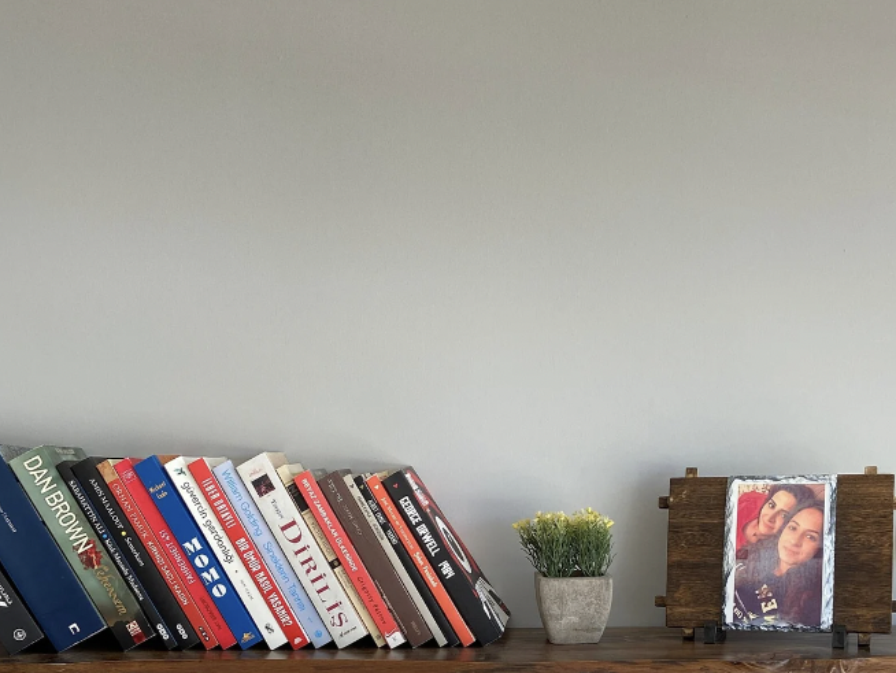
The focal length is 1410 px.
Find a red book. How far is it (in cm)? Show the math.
Pixel: (176, 555)
Edges: (118, 458), (229, 649)
Apparent size = sqrt((229 - 118)^2 + (649 - 458)^2) = 221 px
True size: about 21.2 cm
Depth = focal length * true size / apparent size = 1410 * 21.2 / 221 = 135.3 cm
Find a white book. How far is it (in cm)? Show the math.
Pixel: (302, 547)
Edges: (251, 458), (354, 643)
Apparent size = sqrt((354 - 251)^2 + (643 - 458)^2) = 212 px
True size: about 20.3 cm
Depth = focal length * true size / apparent size = 1410 * 20.3 / 212 = 135.0 cm
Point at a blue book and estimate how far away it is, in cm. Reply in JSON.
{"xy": [23, 544], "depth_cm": 134.3}
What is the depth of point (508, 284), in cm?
146.1
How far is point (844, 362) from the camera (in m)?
1.458
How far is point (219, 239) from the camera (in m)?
1.463
